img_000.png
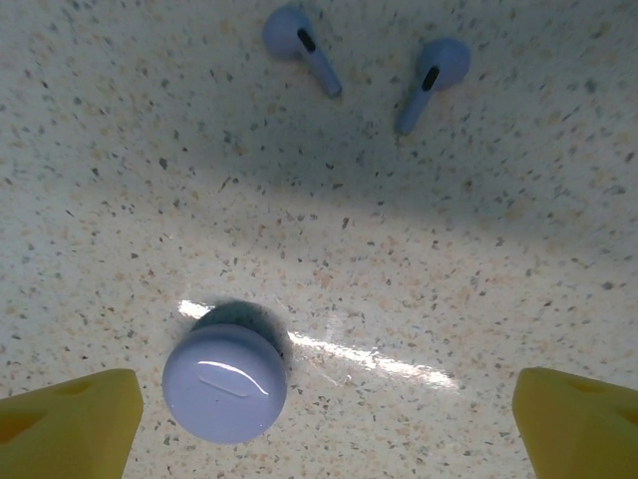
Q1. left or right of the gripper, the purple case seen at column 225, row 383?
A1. Left

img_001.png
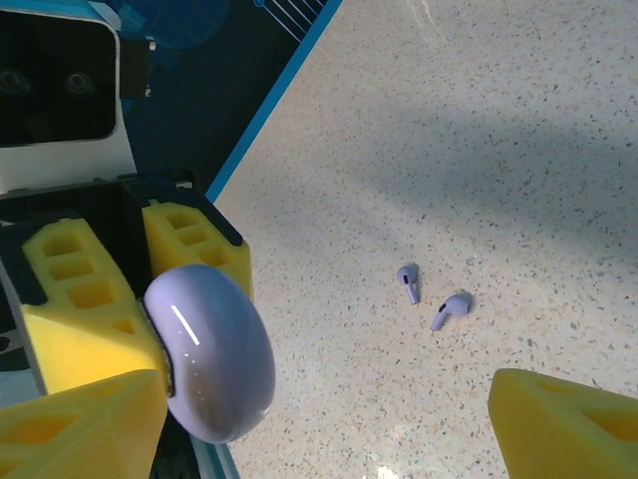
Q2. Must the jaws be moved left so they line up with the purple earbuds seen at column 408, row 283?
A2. No

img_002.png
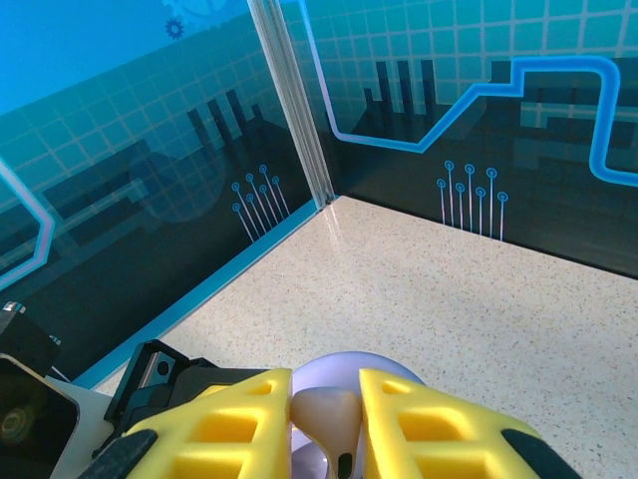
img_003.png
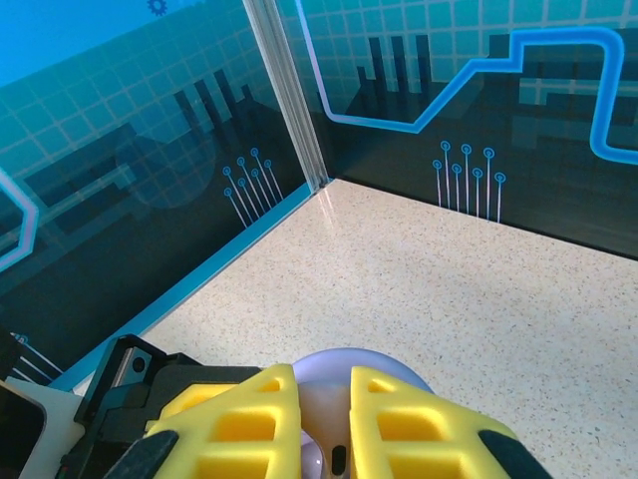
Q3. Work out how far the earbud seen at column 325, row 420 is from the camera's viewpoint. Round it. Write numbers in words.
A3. Three inches

